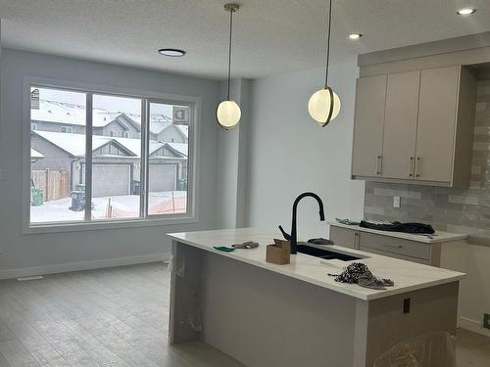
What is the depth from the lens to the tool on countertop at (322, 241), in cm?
341.4
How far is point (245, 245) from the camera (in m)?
3.178
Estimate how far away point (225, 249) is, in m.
3.041
